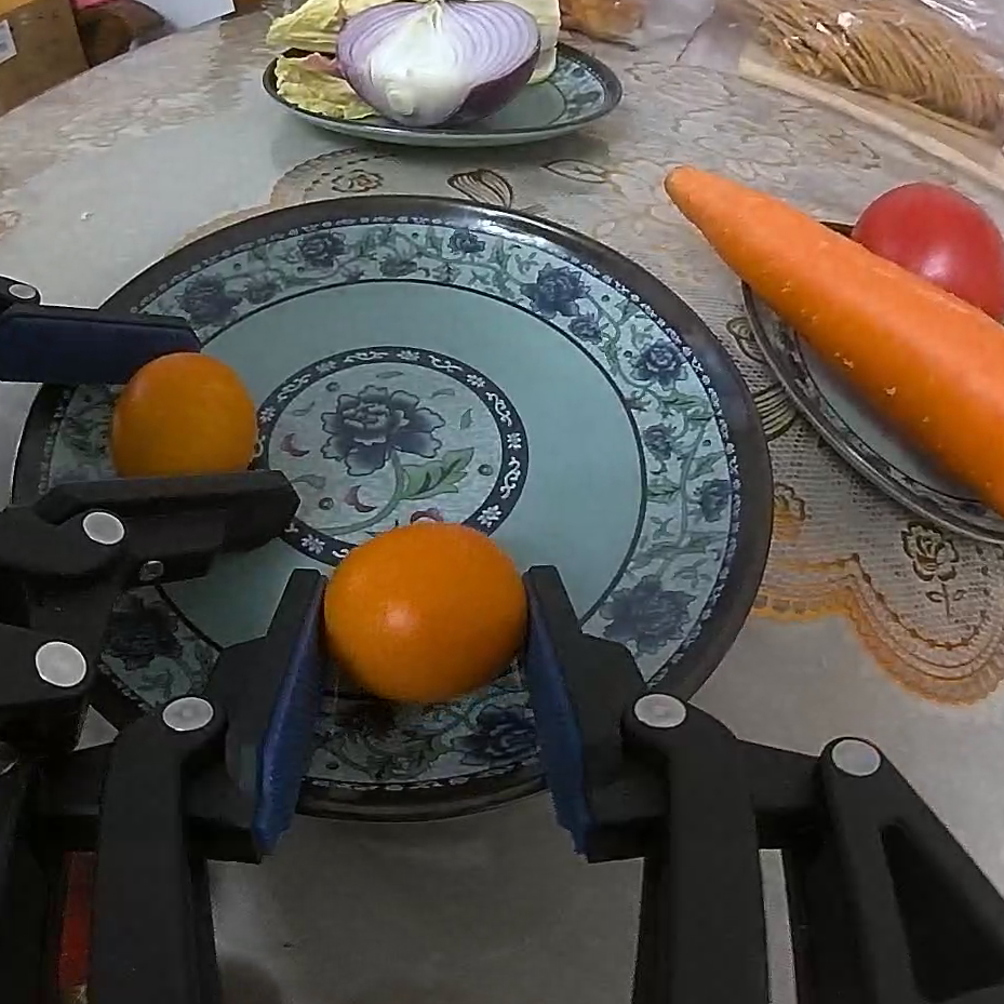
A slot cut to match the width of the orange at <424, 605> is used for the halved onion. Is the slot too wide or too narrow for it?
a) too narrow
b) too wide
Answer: a) too narrow
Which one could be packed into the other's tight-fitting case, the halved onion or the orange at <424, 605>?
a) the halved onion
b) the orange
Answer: b) the orange
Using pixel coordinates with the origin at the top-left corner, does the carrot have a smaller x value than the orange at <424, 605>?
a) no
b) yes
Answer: a) no
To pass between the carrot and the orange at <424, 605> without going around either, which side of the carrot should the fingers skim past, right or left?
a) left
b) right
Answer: a) left
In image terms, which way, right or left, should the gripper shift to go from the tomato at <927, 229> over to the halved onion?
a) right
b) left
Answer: b) left
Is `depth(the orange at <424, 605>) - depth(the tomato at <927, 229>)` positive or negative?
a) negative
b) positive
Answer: a) negative
